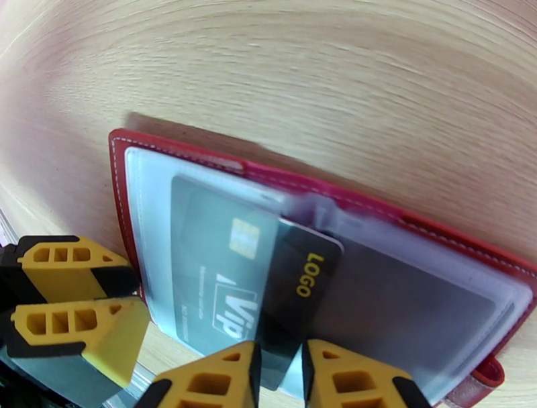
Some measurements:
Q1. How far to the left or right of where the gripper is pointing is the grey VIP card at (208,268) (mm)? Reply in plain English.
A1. Measured sideways from the fingers, the position of the grey VIP card at (208,268) is 26 mm left.

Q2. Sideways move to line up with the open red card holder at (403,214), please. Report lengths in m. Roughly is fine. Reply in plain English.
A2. The lateral move that lines the hand up with the open red card holder at (403,214) is 0.03 m right.

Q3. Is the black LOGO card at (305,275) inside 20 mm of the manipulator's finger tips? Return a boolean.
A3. false

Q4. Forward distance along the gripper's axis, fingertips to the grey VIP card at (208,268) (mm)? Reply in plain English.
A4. The grey VIP card at (208,268) lies ahead of the gripper tips, along the gripper axis, by 16 mm.

